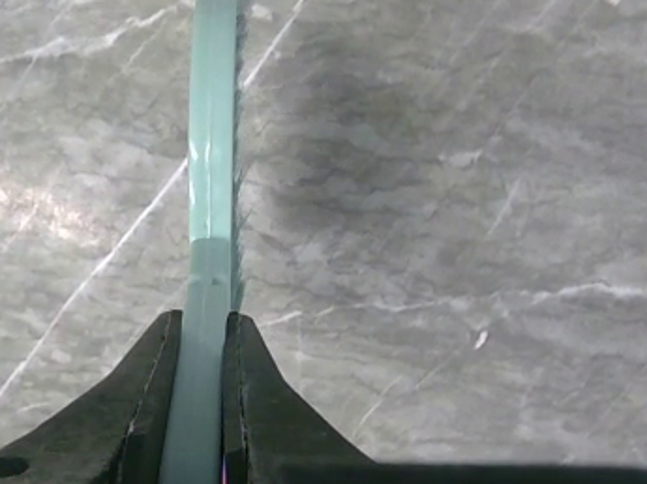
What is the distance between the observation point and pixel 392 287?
341 mm

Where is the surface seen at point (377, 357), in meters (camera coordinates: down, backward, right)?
(0.054, -0.350, 0.025)

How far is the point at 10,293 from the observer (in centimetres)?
33.8

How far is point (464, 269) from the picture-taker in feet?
1.11

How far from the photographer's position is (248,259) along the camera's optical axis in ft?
1.10

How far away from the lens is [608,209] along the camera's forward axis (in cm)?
33.4

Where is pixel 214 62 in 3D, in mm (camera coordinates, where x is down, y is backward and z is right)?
(-41, -168, -25)

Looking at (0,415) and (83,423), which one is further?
(0,415)

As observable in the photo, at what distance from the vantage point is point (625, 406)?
0.36 m

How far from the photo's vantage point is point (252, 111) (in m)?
0.32

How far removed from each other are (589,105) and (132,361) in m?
0.27

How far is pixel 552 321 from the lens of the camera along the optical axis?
0.35 metres

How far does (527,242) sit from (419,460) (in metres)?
0.12

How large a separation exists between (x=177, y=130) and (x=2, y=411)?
170 millimetres

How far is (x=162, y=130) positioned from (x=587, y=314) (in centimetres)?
20.7

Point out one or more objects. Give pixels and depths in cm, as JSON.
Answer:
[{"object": "teal brush", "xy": [212, 130], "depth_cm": 16.4}]

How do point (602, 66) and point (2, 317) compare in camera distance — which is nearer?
point (602, 66)

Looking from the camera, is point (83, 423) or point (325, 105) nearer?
point (83, 423)
